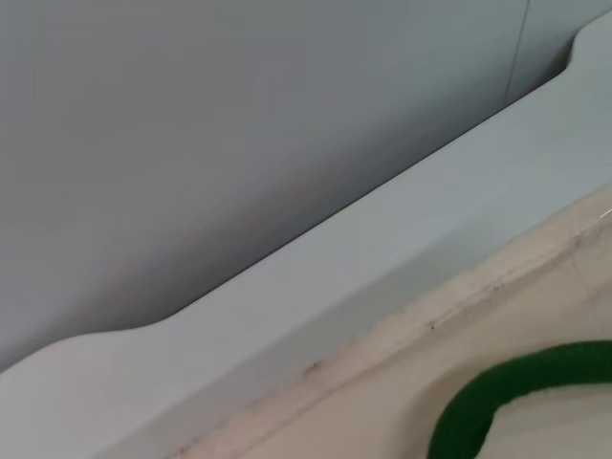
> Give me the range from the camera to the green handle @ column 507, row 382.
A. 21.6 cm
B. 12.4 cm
A.
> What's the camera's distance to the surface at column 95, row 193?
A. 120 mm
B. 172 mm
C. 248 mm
C.
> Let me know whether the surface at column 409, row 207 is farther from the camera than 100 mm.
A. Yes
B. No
A.
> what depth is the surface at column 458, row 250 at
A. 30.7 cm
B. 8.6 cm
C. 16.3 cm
A.
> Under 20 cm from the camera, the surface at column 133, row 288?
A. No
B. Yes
A.
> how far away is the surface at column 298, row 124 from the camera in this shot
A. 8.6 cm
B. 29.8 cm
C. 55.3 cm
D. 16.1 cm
B.
